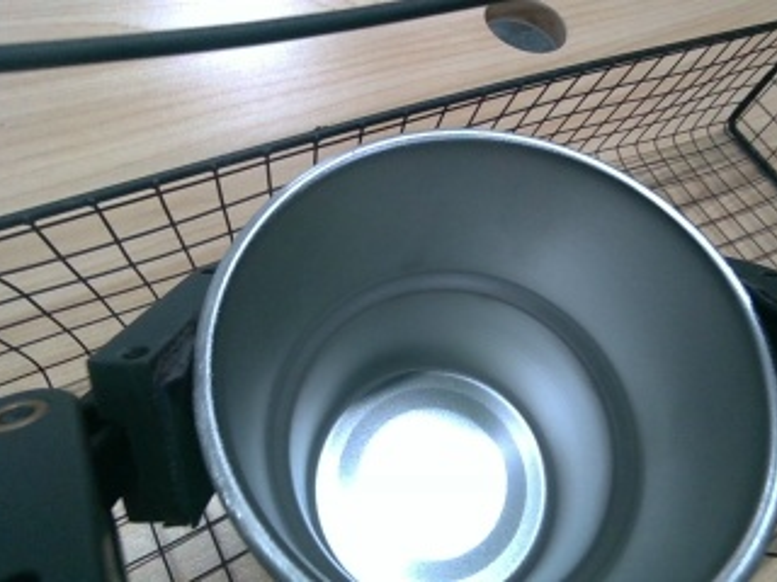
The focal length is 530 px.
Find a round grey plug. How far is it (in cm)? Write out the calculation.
Location: (525, 25)
Edge pixels: (486, 26), (564, 26)
Apparent size = 564 - 486 = 78 px
Actual size ≈ 4.7 cm
Depth = focal length × actual size / apparent size = 530 × 4.7 / 78 = 31.9 cm
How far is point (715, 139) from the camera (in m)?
0.285
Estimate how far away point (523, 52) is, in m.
0.287
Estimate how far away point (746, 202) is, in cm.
26.8
